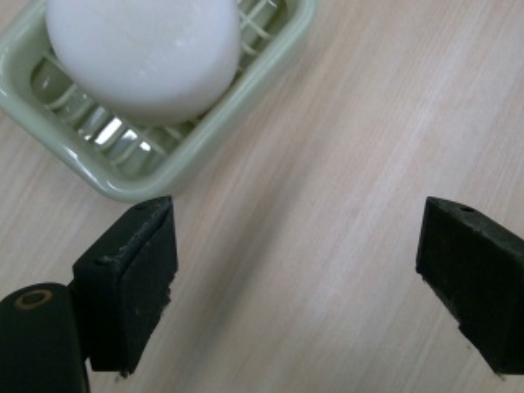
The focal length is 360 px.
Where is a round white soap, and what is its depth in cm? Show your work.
Pixel: (143, 53)
Edge pixels: (61, 63), (238, 63)
Size in pixels = 238 - 61 = 177 px
True size ~ 5.9 cm
Distance from the camera = focal length * true size / size in pixels = 360 * 5.9 / 177 = 12.0 cm
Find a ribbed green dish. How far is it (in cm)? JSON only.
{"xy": [166, 167], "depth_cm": 13.8}
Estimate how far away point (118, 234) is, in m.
0.074
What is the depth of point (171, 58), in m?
0.117
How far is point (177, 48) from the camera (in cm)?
11.7
